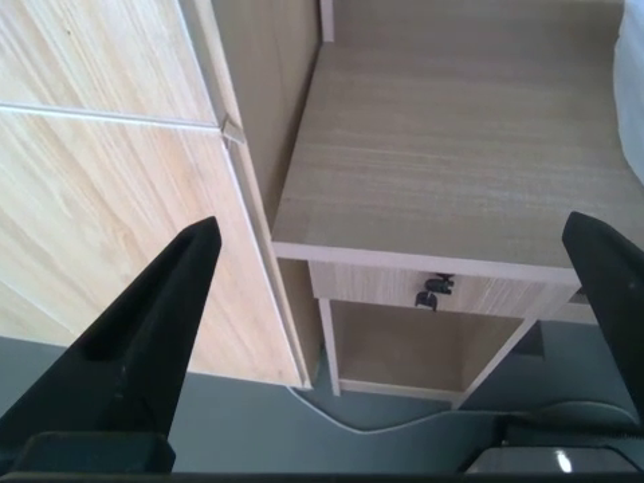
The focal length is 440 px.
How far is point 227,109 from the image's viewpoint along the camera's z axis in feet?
1.21

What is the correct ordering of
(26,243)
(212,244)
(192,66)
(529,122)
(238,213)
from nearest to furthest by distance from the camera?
(212,244) < (192,66) < (238,213) < (529,122) < (26,243)

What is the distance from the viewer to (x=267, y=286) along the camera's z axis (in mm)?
582

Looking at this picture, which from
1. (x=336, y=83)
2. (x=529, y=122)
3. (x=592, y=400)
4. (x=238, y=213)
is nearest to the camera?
(x=238, y=213)

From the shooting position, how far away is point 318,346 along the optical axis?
1006mm

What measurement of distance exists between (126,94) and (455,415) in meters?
0.96

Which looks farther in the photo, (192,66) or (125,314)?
(192,66)

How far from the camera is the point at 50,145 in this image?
41.9 centimetres

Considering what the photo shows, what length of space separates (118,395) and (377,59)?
1.921 ft

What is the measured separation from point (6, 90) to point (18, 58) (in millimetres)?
46

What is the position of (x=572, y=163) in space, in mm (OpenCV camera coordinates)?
(276, -86, 476)

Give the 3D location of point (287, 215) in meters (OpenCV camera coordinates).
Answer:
(-0.034, -0.025, 0.451)

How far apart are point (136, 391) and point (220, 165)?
335 millimetres

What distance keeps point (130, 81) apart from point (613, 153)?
49.3 cm

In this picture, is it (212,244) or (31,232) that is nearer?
(212,244)

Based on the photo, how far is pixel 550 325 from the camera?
1.12m

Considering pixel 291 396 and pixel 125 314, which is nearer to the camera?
pixel 125 314

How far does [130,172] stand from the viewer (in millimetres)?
433

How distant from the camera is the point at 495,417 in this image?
1011 mm

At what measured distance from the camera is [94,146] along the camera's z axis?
0.41 m

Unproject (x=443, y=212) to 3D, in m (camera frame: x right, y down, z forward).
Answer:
(0.123, -0.028, 0.443)

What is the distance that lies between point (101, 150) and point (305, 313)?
0.46 metres

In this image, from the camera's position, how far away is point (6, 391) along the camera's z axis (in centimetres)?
113.9
